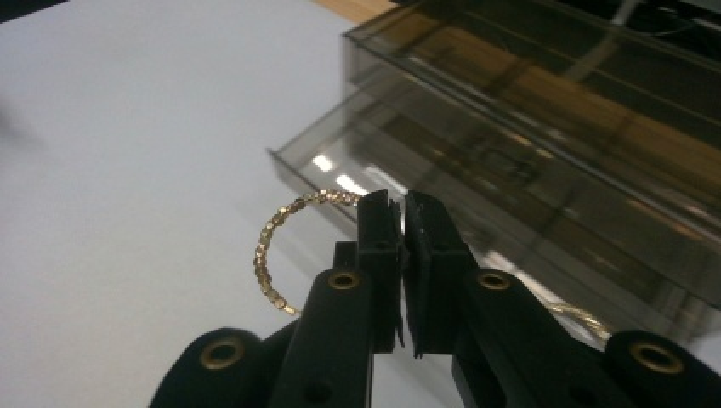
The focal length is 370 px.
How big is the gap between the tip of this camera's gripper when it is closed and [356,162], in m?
0.19

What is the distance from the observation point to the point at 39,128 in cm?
31.8

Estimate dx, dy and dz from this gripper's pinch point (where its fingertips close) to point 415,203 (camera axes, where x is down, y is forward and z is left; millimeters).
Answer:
(-9, -11, -6)

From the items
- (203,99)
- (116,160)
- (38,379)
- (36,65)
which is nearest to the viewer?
(38,379)

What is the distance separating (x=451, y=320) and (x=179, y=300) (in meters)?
0.21

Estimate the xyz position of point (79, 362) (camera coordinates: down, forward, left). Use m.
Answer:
(0.091, 0.211, 0.161)

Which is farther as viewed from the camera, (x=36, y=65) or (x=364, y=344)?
(x=36, y=65)

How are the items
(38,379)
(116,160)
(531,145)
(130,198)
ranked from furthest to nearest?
1. (116,160)
2. (130,198)
3. (38,379)
4. (531,145)

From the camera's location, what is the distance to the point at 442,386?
205 millimetres

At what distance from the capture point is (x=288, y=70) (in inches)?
14.42

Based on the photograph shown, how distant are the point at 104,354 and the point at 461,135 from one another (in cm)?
24.1

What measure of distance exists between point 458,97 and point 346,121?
0.09 meters

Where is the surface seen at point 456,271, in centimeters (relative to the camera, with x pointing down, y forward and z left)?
(1.4, 7.7, -2.0)

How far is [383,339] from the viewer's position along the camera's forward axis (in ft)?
0.27

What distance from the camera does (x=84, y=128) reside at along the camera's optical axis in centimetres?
31.8

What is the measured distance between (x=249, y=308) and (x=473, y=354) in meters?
0.18

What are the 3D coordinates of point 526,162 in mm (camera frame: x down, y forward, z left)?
(-21, 184, -84)

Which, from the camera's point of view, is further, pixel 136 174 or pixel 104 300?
pixel 136 174

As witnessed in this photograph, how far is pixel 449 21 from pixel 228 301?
0.25m

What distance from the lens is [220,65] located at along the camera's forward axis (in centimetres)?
37.1

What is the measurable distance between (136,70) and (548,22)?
14.59 inches

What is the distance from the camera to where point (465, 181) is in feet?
0.72

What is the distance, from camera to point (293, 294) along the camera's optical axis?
235 mm

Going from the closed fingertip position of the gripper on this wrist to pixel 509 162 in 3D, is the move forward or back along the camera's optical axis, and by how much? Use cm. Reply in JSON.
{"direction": "forward", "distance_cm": 7.5}

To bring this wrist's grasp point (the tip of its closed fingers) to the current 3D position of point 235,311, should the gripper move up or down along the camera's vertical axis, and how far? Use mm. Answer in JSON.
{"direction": "down", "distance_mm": 58}

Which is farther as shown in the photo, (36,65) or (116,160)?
(36,65)

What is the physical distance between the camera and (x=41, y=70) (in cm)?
36.4
